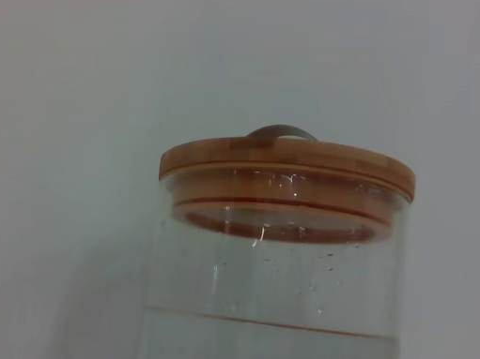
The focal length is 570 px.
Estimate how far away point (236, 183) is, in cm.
28.5
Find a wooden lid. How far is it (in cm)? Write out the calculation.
Position in the image: (265, 148)
Edges: (173, 147), (409, 169)
Apparent span = √((409 − 173)² + (169 − 147)²) = 237 px
Physical span ≈ 12.4 cm
Depth = focal length × physical span ÷ apparent span = 570 × 12.4 ÷ 237 = 29.8 cm
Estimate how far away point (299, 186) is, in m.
0.278
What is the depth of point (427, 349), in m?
0.529
